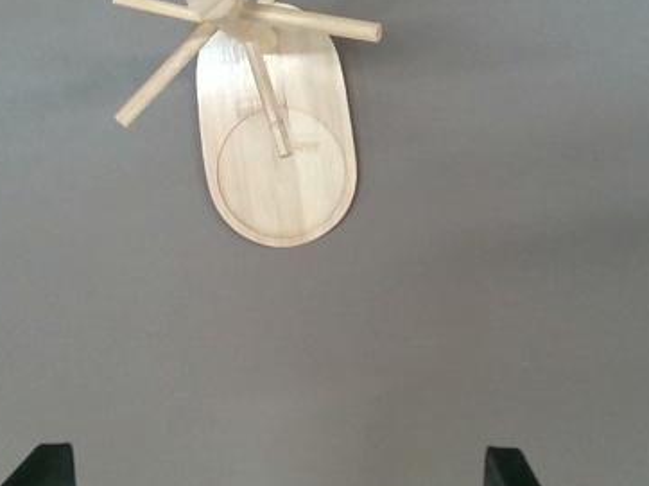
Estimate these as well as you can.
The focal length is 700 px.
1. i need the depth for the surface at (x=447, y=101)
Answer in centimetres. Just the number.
63.4
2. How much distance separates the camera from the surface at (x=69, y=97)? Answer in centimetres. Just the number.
63.4
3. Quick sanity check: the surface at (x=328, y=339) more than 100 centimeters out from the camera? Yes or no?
No.
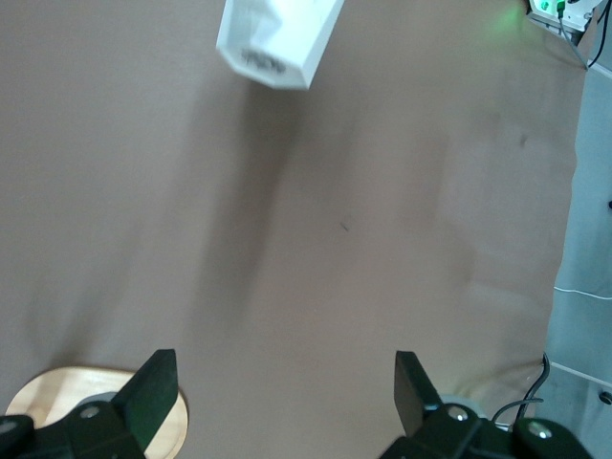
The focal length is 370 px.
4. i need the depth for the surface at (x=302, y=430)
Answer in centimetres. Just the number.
58.8
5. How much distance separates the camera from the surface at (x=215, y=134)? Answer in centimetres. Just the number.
56.7
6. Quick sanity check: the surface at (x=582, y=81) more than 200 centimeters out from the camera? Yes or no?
No.
